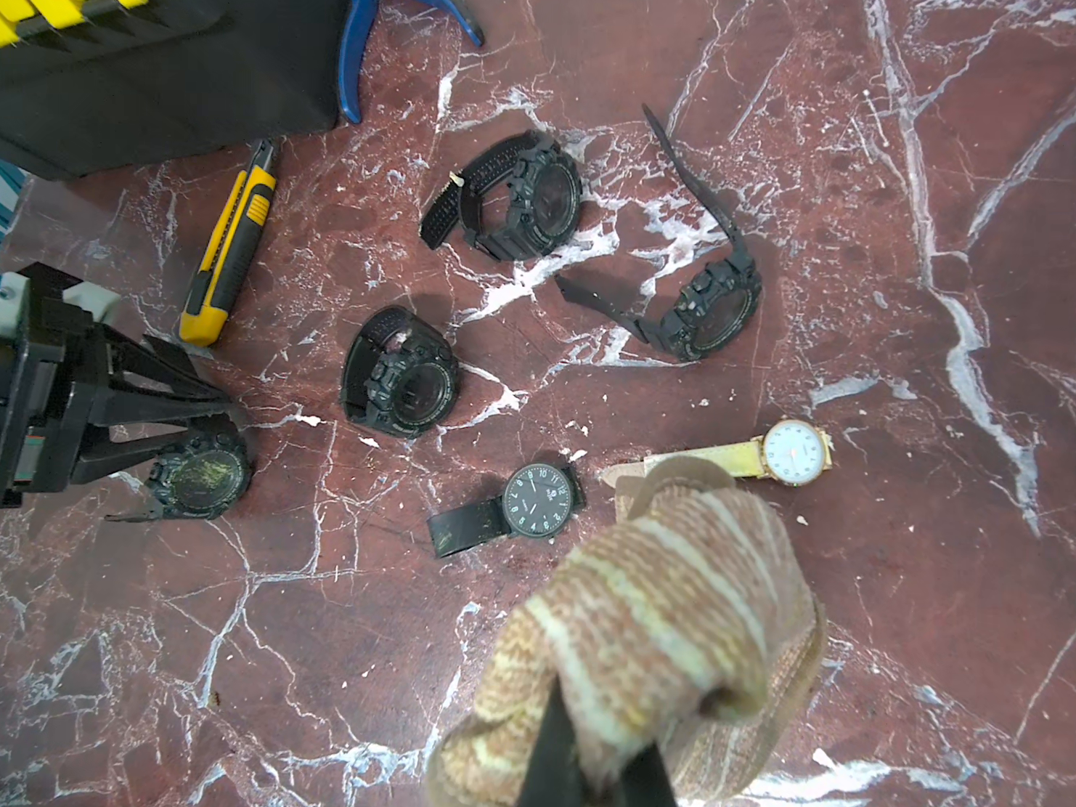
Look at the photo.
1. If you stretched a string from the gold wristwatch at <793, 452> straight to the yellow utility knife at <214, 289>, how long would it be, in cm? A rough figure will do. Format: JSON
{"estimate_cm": 41}
